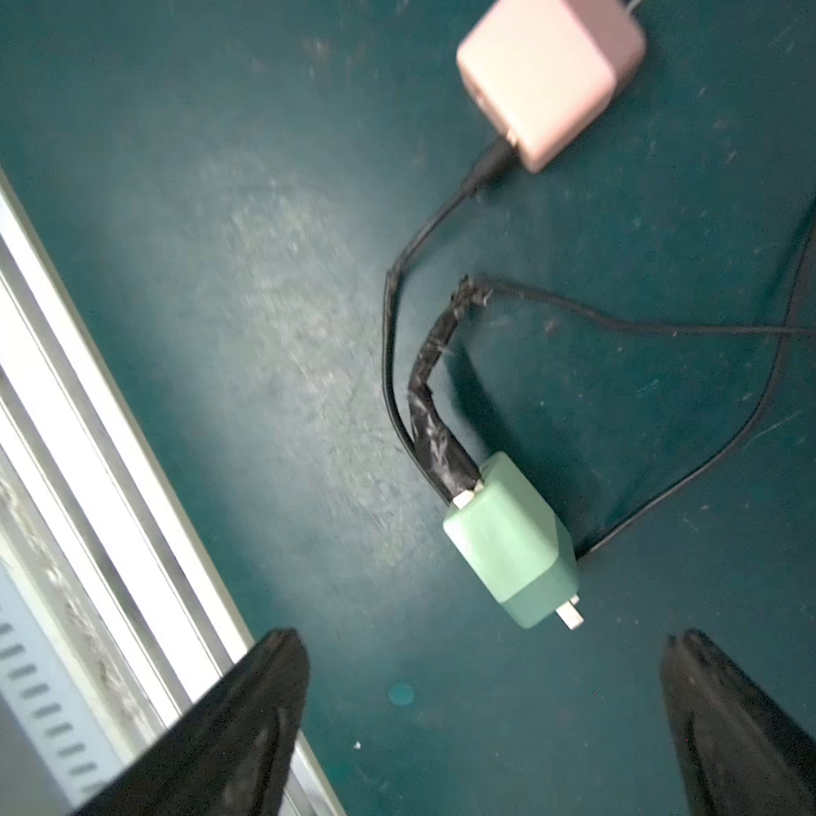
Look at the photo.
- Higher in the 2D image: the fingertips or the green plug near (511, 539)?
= the green plug near (511, 539)
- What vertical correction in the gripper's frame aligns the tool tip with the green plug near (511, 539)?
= 2.3 centimetres down
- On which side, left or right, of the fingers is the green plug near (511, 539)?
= right
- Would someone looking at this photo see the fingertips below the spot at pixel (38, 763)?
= no
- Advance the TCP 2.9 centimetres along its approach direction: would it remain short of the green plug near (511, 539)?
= yes
